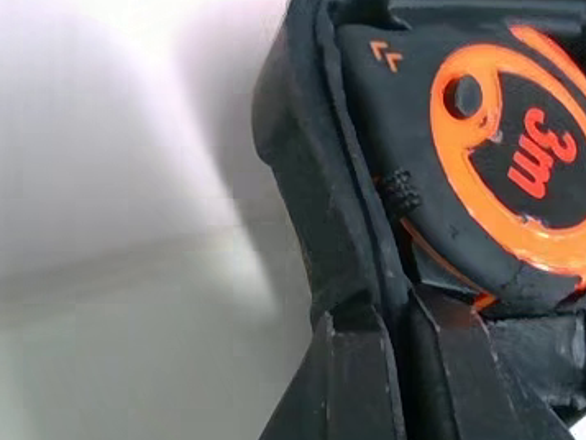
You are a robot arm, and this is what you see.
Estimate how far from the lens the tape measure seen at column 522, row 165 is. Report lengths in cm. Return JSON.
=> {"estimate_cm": 10.6}
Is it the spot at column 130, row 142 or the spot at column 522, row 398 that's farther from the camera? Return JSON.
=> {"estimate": "spot at column 130, row 142"}
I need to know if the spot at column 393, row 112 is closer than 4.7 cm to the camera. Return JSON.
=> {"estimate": false}
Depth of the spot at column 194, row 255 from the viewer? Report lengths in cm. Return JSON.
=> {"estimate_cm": 13.6}
